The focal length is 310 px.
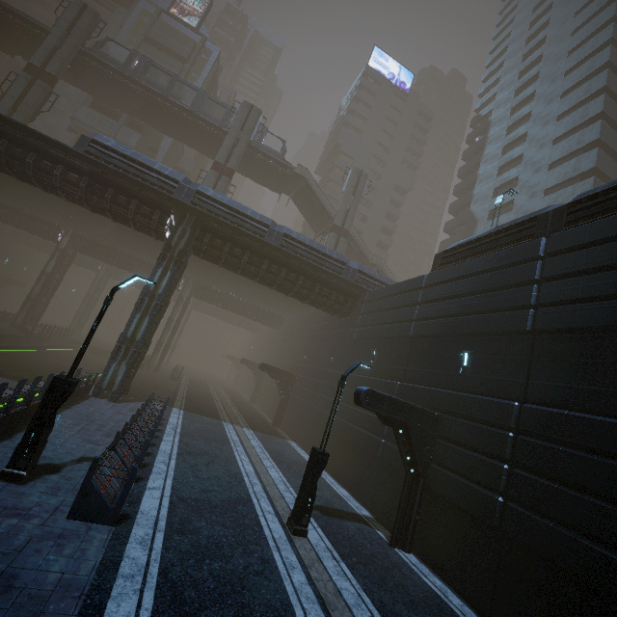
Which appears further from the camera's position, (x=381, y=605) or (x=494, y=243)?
(x=494, y=243)

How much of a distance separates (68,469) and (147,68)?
38.5 meters

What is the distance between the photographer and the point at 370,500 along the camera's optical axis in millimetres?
14062

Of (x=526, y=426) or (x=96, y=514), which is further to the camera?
(x=526, y=426)

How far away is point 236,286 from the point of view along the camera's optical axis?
34.7 meters

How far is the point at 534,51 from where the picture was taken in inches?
1559

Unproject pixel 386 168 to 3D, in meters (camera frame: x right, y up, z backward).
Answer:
(14.38, 25.99, -57.16)

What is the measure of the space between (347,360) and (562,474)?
552 inches

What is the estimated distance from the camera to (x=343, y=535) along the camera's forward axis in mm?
10539

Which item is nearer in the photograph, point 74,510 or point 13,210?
point 74,510

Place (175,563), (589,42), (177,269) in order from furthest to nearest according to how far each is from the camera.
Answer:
(589,42)
(177,269)
(175,563)

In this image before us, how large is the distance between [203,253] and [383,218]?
1674 inches

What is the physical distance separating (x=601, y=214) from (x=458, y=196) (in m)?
37.0

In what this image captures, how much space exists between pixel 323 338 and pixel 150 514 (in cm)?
1942

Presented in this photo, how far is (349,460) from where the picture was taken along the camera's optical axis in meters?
16.7

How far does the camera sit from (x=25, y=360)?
25.2 meters

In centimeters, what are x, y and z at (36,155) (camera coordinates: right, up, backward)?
(-1487, 834, -1684)

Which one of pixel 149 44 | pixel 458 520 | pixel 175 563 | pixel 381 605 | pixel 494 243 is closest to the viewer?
pixel 175 563

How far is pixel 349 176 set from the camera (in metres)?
36.8

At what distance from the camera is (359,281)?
74.3ft

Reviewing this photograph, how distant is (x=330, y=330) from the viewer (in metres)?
25.9

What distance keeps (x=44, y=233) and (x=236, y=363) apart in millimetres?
32978

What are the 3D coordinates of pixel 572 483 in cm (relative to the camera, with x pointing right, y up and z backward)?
(657, -436, -769)
